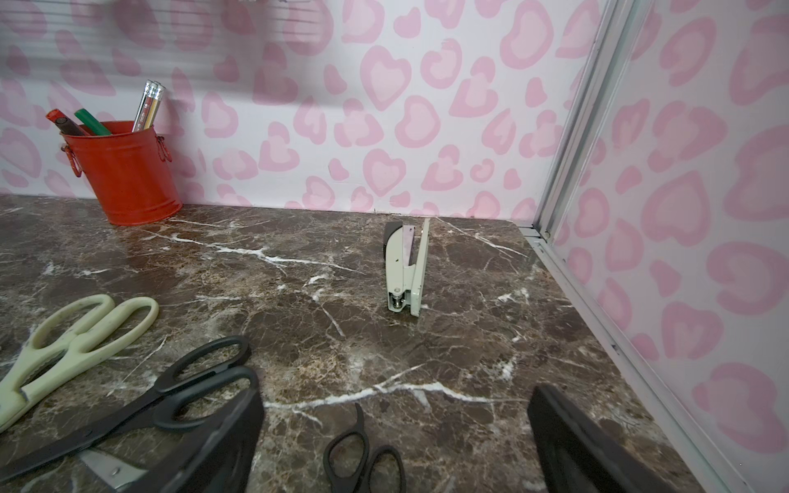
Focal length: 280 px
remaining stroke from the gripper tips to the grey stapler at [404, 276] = 186 millimeters
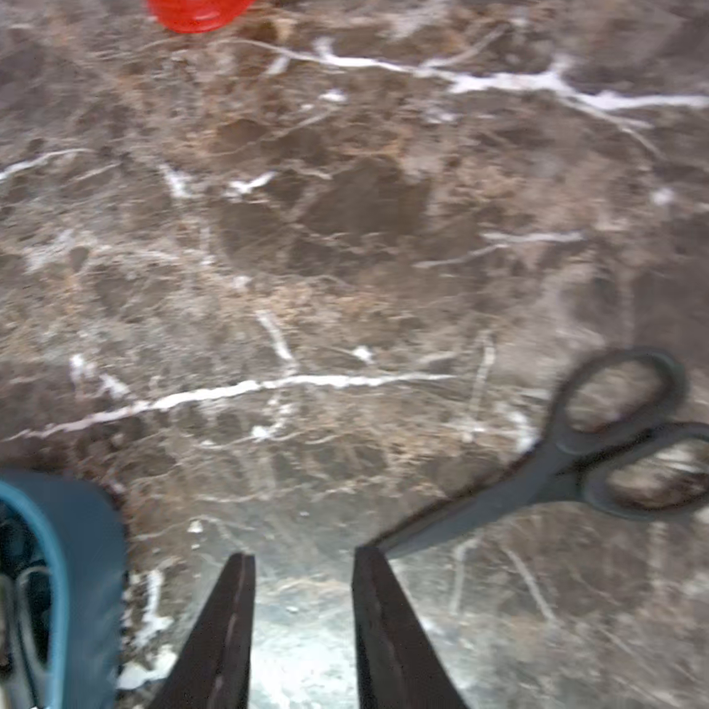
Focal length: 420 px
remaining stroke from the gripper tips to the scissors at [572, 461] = 91 millimeters
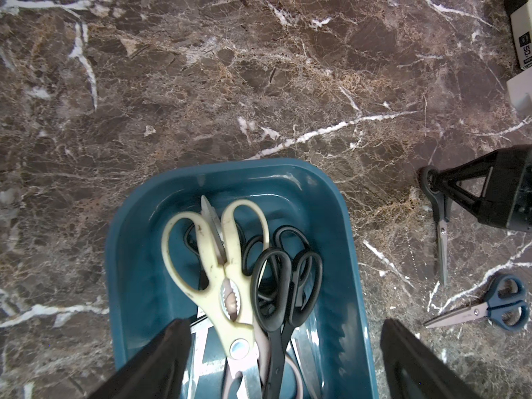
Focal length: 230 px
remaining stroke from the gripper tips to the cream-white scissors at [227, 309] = 66 millimeters
